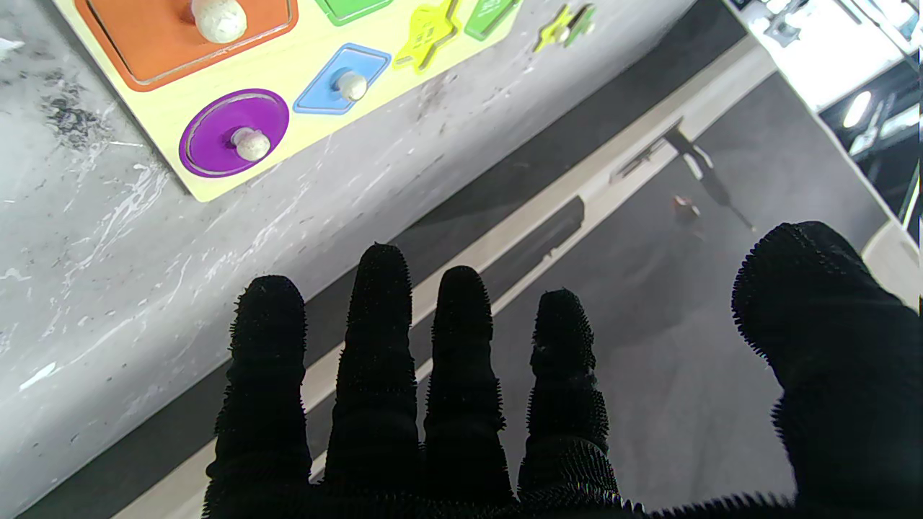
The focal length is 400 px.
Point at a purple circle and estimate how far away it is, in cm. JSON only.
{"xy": [248, 109], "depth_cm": 16.2}
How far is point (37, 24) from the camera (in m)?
0.095
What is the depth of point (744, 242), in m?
0.741
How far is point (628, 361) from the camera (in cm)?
60.5
